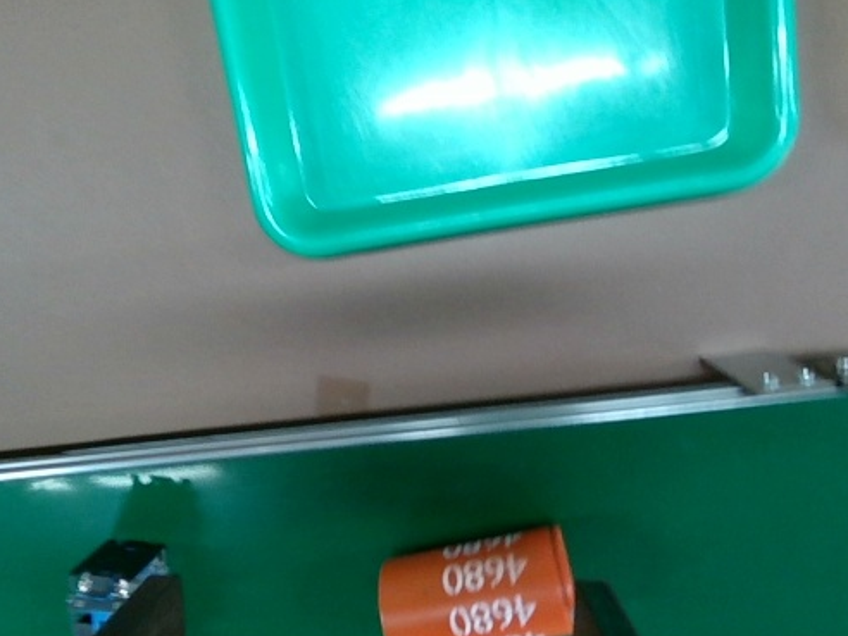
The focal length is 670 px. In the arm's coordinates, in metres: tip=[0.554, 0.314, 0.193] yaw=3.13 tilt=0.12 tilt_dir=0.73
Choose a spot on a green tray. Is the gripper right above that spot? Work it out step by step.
Green tray: pixel (433, 88)
Where the gripper would land: (427, 430)
Offset right in the image: about 0.000 m
Offset up in the image: about 0.154 m
Image right, in the arm's axes = (cos(yaw), sin(yaw)) = (cos(3.13), sin(3.13)) = (-1.000, 0.012)
Image up, in the arm's axes = (-sin(yaw), cos(yaw)) = (-0.012, -1.000)
Move = offset right * image right + offset up * image up = 0.000 * (-1.000, 0.012) + 0.154 * (-0.012, -1.000) = (-0.002, -0.154) m
Goal = tip + move = (0.554, 0.314) + (-0.002, -0.154) = (0.552, 0.160) m
Distance to move = sqrt((-0.002)^2 + (-0.154)^2) = 0.154 m
Lined up (within 0.02 m)? 0.154 >= 0.02, so no
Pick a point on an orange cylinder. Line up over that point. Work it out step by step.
Orange cylinder: pixel (486, 593)
Where the gripper would land: (427, 430)
Offset right in the image: about 0.027 m
Offset up in the image: about -0.061 m
Image right, in the arm's axes = (cos(yaw), sin(yaw)) = (cos(3.13), sin(3.13)) = (-1.000, 0.012)
Image up, in the arm's axes = (-sin(yaw), cos(yaw)) = (-0.012, -1.000)
Move = offset right * image right + offset up * image up = 0.027 * (-1.000, 0.012) + (-0.061) * (-0.012, -1.000) = (-0.026, 0.061) m
Goal = tip + move = (0.554, 0.314) + (-0.026, 0.061) = (0.528, 0.375) m
Distance to move = sqrt((-0.026)^2 + 0.061^2) = 0.066 m
Lined up before the move (within 0.02 m)? 0.066 >= 0.02, so no
